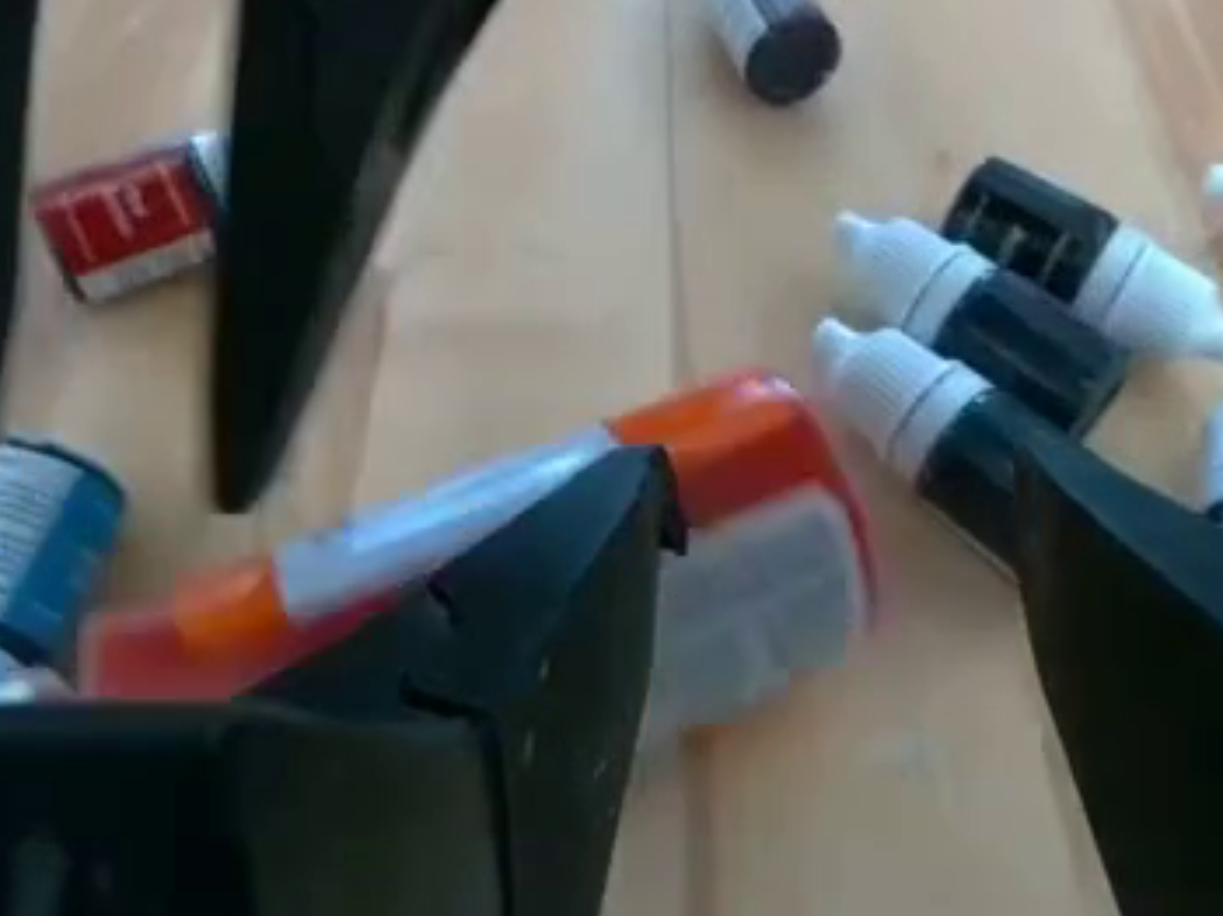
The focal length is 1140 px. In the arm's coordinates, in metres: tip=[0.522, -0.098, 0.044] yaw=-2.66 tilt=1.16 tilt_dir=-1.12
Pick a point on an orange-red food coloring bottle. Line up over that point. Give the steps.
Orange-red food coloring bottle: at (742, 512)
Where the gripper would land: (824, 592)
Offset right in the image ≈ -0.009 m
Offset up in the image ≈ 0.004 m
Image right, in the arm's axes = (cos(yaw), sin(yaw)) = (cos(-2.66), sin(-2.66)) = (-0.886, -0.463)
Image up, in the arm's axes = (-sin(yaw), cos(yaw)) = (0.463, -0.886)
Move = offset right × image right + offset up × image up = -0.009 × (-0.886, -0.463) + 0.004 × (0.463, -0.886) = (0.010, 0.001) m
New position = tip + move = (0.522, -0.098) + (0.010, 0.001) = (0.532, -0.097) m
Length of the move = √(0.010² + 0.001²) = 0.010 m
Lined up before moving (within 0.02 m)? 0.010 < 0.02, so yes
